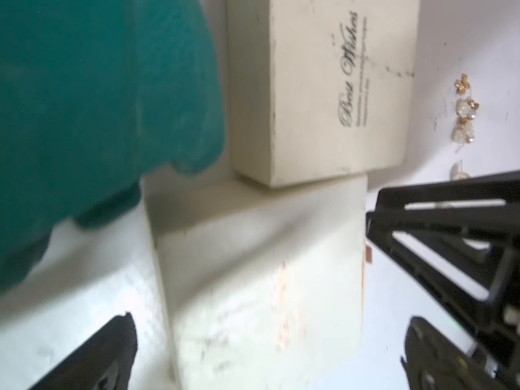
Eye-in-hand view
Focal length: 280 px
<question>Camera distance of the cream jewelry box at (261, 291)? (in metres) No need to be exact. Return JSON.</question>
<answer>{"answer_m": 0.11}</answer>
